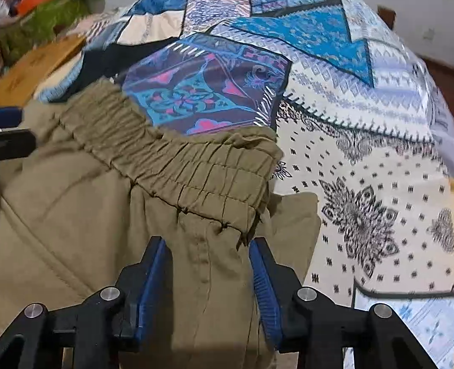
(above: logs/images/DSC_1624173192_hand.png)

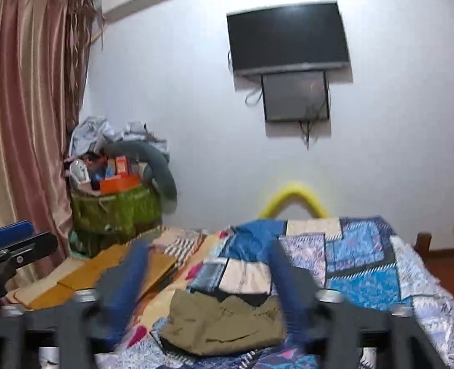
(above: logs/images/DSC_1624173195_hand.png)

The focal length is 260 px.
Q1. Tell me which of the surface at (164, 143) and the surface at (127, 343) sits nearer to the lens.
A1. the surface at (127, 343)

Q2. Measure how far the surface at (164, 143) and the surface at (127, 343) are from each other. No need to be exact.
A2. 153 cm

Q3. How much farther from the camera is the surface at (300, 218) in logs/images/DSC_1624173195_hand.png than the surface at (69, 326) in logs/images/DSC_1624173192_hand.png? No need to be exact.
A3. 163 cm

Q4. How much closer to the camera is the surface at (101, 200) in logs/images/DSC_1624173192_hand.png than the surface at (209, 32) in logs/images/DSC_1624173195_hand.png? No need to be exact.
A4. 145 cm

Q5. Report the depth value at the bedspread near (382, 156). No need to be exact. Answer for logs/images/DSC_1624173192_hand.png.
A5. 28 cm

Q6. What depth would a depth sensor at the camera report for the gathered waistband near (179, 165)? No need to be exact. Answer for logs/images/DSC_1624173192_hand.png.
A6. 14 cm

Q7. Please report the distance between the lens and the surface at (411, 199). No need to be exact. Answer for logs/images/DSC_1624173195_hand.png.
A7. 141 cm

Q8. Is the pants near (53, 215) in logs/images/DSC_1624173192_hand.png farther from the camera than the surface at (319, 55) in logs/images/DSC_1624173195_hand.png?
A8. no

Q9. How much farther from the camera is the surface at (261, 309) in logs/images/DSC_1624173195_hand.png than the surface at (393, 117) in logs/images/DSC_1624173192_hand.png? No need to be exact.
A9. 26 cm

